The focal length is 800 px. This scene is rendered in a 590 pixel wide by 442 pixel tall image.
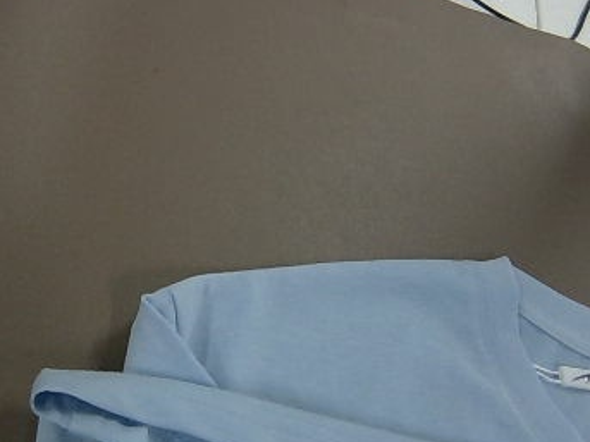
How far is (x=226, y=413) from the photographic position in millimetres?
267

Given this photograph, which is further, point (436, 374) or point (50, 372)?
point (436, 374)

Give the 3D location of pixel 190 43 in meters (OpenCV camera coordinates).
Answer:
(-0.046, -0.078, 0.346)

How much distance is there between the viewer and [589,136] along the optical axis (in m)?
0.426

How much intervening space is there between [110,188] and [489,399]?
0.167 m

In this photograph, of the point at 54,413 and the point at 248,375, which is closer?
the point at 54,413

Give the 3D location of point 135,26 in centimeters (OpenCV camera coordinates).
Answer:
(-6.9, -8.4, 33.8)

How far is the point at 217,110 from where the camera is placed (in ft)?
1.099

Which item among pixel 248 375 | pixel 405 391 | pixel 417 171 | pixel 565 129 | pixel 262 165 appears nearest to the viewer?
pixel 248 375

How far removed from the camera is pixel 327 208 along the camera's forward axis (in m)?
0.335

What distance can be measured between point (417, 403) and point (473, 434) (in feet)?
0.082

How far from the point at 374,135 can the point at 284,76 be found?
0.048 meters

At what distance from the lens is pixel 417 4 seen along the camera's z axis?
16.67 inches

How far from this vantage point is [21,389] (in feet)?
0.813

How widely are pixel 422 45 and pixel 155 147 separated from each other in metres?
0.163

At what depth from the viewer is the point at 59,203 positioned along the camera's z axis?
0.284 meters

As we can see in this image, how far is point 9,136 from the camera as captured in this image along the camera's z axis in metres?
0.288

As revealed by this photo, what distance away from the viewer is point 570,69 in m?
0.445

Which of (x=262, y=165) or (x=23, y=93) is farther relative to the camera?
(x=262, y=165)

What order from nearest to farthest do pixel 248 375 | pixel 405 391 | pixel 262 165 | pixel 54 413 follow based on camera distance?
pixel 54 413
pixel 248 375
pixel 405 391
pixel 262 165

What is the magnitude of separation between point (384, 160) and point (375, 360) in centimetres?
9.5

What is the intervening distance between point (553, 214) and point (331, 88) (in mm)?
119

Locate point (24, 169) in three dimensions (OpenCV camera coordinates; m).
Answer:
(-0.099, -0.019, 0.285)
